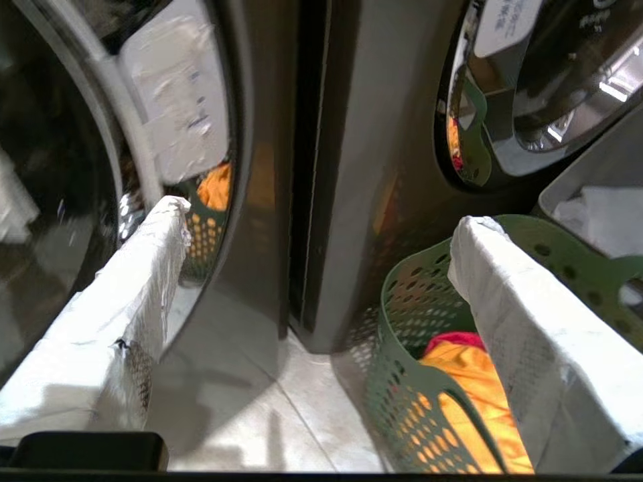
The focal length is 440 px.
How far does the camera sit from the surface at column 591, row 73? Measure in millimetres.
613 millimetres
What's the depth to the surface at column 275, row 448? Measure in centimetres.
66.1 centimetres
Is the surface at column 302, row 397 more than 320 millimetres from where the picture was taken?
Yes
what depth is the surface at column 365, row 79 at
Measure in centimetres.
32.5 centimetres
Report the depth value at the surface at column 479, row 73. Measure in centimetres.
38.8 centimetres
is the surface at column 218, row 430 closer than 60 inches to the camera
Yes
